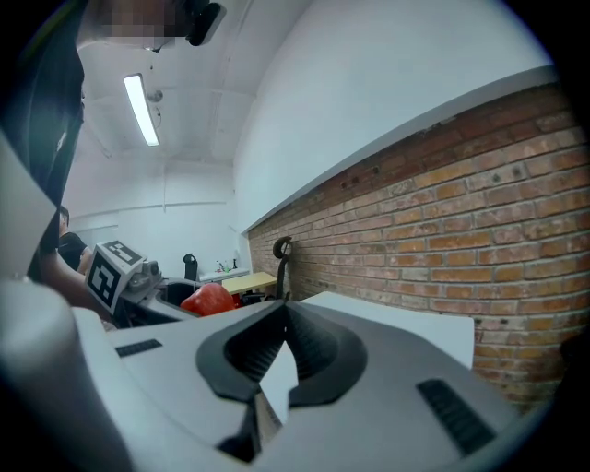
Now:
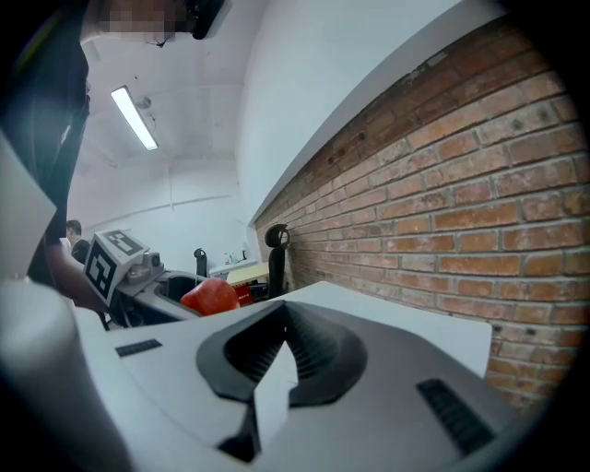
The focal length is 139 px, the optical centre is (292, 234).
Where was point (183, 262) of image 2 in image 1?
[171, 266]
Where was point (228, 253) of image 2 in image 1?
[219, 261]
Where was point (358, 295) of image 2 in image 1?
[362, 303]
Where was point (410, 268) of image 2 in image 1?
[408, 279]
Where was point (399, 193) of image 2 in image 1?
[403, 220]
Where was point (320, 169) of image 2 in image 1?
[332, 191]
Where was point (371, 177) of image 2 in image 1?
[381, 205]
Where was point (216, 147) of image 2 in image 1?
[216, 152]
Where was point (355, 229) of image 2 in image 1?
[362, 246]
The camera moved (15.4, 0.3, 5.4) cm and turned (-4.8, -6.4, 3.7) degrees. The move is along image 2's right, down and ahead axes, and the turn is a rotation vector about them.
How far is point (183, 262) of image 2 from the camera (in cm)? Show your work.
Same point in image 1: (171, 266)
Lens distortion: too large to triangulate
Depth ≈ 207.4 cm
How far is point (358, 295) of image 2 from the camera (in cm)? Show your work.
Same point in image 1: (362, 303)
Lens distortion: too large to triangulate
Depth ≈ 54.4 cm
